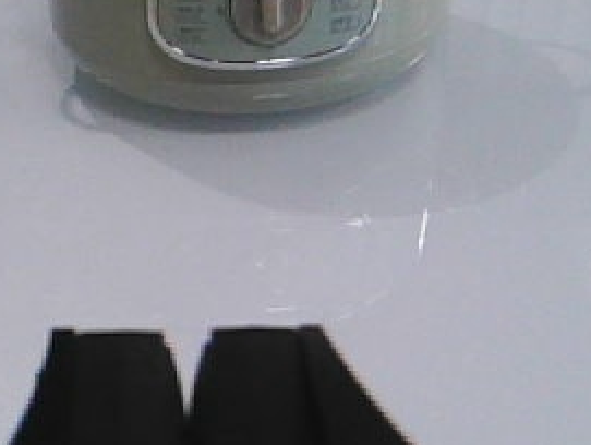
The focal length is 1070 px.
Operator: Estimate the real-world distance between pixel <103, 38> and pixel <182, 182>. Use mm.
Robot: about 95 mm
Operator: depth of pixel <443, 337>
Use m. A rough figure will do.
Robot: about 0.46 m
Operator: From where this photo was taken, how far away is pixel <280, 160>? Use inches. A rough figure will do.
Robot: about 23 in
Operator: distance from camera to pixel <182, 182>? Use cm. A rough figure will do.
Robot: about 56 cm
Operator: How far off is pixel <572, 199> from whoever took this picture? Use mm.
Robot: about 550 mm
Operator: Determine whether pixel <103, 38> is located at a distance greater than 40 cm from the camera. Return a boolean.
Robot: true
